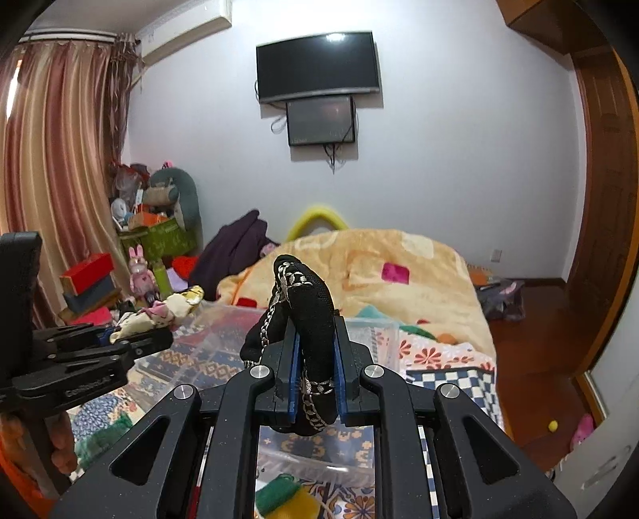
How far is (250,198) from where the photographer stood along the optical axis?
160.6 cm

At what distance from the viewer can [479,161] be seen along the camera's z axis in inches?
46.74

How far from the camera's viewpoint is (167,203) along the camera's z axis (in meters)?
1.520

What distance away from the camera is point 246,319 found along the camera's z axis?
11.46 inches

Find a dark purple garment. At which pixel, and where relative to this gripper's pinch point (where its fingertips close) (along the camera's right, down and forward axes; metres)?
(236, 252), offset (-0.280, -0.084, 0.752)

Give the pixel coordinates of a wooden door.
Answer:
(603, 192)

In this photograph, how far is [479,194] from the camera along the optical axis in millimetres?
1276

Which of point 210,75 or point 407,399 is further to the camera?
point 210,75

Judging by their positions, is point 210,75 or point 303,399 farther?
point 210,75

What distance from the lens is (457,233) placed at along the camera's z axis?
1.421m

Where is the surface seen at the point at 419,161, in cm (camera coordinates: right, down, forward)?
(64.6, -61.8, 129.1)

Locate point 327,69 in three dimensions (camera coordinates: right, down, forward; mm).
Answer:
(87, -1123, 1093)

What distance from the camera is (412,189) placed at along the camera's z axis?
1.375 meters

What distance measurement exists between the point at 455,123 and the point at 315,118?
85.8cm

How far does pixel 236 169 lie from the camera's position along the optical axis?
1.531 m

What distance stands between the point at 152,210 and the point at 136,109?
1.029 meters

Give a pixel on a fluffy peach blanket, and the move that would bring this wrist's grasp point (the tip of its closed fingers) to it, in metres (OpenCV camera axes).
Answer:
[380, 272], offset (0.197, -0.016, 0.574)

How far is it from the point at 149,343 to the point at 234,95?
1704 millimetres

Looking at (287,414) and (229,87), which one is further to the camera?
(229,87)

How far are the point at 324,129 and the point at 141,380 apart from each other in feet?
4.606

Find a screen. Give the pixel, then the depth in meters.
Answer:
(318, 66), 1.092 meters
